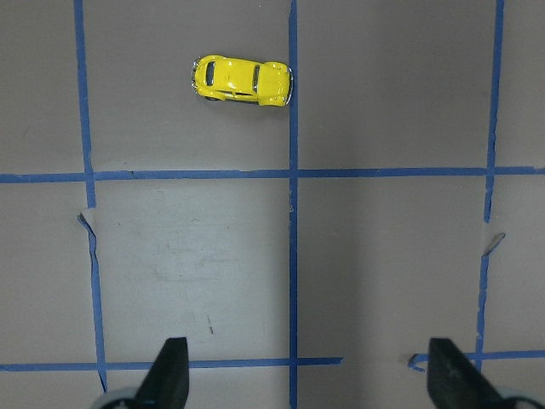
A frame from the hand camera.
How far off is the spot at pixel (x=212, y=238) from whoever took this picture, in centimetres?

It's 48cm away.

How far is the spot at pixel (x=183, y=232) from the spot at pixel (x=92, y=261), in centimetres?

About 12cm apart.

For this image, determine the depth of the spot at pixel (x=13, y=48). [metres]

About 0.45m from the camera.

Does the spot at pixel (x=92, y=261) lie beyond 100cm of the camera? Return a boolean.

False

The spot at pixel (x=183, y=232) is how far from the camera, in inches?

Looks like 19in.

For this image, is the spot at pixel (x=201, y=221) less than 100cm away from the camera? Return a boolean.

True

